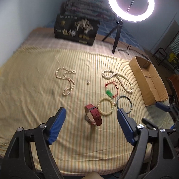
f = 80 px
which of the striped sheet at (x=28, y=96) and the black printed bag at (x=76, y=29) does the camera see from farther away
the black printed bag

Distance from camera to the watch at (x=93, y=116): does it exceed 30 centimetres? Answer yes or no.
no

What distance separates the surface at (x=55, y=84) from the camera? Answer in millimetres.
259 millimetres

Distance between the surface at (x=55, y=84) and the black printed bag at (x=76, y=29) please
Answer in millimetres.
309 millimetres

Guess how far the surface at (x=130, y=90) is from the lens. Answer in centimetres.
32.7 centimetres

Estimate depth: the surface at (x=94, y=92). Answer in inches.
11.2 inches

